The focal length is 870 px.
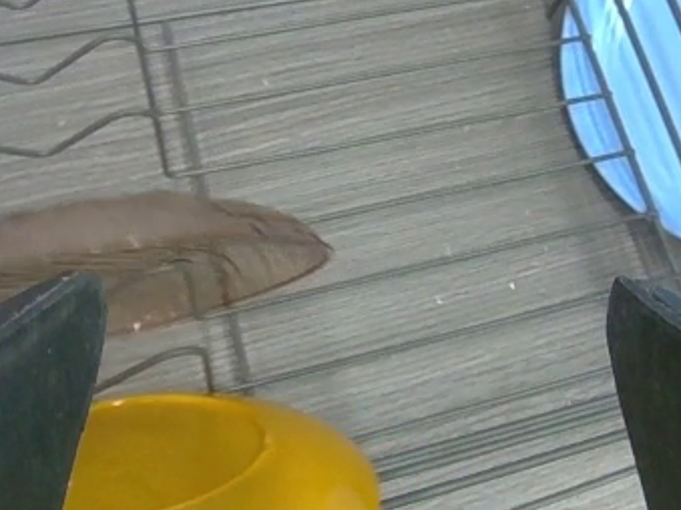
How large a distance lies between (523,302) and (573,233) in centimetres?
4.2

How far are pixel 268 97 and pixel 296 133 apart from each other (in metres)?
0.02

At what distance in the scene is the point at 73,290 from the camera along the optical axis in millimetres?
138

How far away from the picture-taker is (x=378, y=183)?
1.289ft

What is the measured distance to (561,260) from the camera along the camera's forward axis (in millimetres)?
394

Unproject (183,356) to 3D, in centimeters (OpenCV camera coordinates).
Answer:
(-6.4, 4.1, 36.0)

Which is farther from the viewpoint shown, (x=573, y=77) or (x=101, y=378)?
(x=573, y=77)

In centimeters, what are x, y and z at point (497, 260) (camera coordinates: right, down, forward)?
(7.1, 0.2, 39.0)

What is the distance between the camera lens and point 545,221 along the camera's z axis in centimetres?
39.8

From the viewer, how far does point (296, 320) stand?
1.216 ft

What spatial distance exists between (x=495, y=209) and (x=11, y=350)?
306 mm

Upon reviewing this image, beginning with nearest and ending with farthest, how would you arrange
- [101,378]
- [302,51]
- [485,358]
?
[101,378] → [485,358] → [302,51]

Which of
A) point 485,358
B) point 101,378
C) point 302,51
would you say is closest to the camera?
point 101,378

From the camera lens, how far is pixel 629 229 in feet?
1.32

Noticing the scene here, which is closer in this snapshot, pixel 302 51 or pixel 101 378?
pixel 101 378

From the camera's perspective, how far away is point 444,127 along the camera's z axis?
1.330 ft

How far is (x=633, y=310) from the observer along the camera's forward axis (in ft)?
0.44

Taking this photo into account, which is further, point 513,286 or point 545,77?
point 545,77

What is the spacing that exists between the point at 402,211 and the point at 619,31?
0.452 ft

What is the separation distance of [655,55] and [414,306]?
0.17 m

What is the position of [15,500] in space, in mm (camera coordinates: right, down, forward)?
(-42, 32, 117)

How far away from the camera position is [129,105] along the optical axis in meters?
0.39

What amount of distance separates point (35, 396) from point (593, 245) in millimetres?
318
